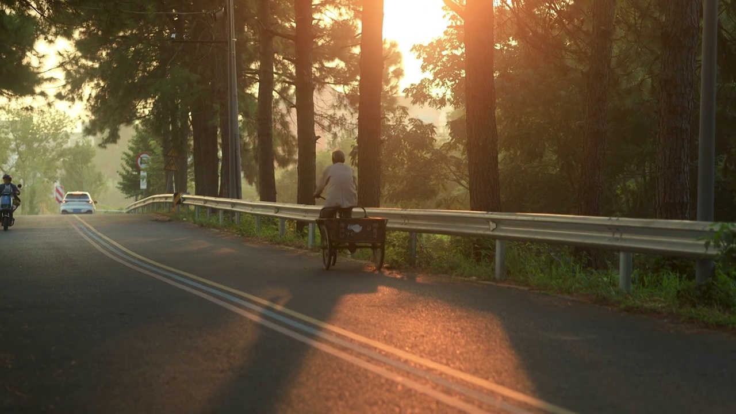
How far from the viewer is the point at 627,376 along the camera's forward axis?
22.1 feet

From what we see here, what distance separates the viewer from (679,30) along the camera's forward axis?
52.1ft

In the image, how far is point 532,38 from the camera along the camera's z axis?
70.0 ft

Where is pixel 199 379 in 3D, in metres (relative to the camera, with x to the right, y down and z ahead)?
(-1.17, 1.20, 6.61)

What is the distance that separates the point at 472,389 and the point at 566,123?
33.4 metres

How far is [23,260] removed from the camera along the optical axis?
56.9 feet

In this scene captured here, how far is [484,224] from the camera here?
1407 cm

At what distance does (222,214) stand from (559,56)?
38.5 feet

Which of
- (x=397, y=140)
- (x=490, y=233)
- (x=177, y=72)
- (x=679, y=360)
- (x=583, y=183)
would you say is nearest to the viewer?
(x=679, y=360)

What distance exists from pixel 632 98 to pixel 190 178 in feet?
146

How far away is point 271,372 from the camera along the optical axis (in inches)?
268

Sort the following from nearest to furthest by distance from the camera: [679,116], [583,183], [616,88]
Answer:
[679,116], [583,183], [616,88]

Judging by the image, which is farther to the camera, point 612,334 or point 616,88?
point 616,88

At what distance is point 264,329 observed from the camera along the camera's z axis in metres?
8.80

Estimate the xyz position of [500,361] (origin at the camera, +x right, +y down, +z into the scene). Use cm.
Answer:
(101, 118, 723)

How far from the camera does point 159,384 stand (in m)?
6.47

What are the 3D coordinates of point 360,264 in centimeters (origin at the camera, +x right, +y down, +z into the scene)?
(-12, 99, 1625)

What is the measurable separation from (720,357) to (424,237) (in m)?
10.1

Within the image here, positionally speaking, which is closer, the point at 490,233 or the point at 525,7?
the point at 490,233

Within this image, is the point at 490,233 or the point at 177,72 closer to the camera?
the point at 490,233

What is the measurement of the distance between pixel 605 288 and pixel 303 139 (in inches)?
587

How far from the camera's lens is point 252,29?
1468 inches

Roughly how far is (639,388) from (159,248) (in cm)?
1526
